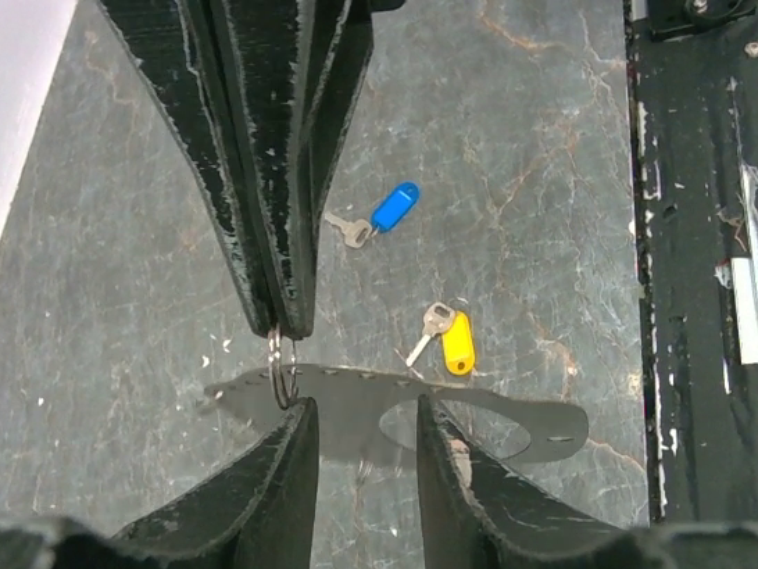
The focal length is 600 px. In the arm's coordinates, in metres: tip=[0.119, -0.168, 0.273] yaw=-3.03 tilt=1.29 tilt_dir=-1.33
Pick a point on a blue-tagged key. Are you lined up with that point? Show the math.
Blue-tagged key: pixel (394, 208)
Where the gripper would land if it went straight down: (550, 504)
Gap right in the image ~ -0.095 m
Gap up in the image ~ 0.236 m
Image right, in the arm's axes = (cos(yaw), sin(yaw)) = (cos(-3.03), sin(-3.03)) = (-0.994, -0.111)
Image up, in the arm's axes = (-sin(yaw), cos(yaw)) = (0.111, -0.994)
Move = gap right * image right + gap up * image up = -0.095 * (-0.994, -0.111) + 0.236 * (0.111, -0.994) = (0.121, -0.224) m
Goal = tip + move = (0.119, -0.168) + (0.121, -0.224) = (0.240, -0.392) m
Distance to move = sqrt(0.121**2 + (-0.224)**2) = 0.255 m
Lined up (within 0.02 m)? 0.255 >= 0.02, so no
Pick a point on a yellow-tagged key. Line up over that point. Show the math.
Yellow-tagged key: pixel (456, 339)
Where the gripper would land if it went straight down: (550, 504)
Gap right in the image ~ -0.052 m
Gap up in the image ~ 0.117 m
Image right, in the arm's axes = (cos(yaw), sin(yaw)) = (cos(-3.03), sin(-3.03)) = (-0.994, -0.111)
Image up, in the arm's axes = (-sin(yaw), cos(yaw)) = (0.111, -0.994)
Move = gap right * image right + gap up * image up = -0.052 * (-0.994, -0.111) + 0.117 * (0.111, -0.994) = (0.065, -0.111) m
Goal = tip + move = (0.119, -0.168) + (0.065, -0.111) = (0.184, -0.279) m
Distance to move = sqrt(0.065**2 + (-0.111)**2) = 0.129 m
Lined up before the move (within 0.02 m)? 0.129 >= 0.02, so no
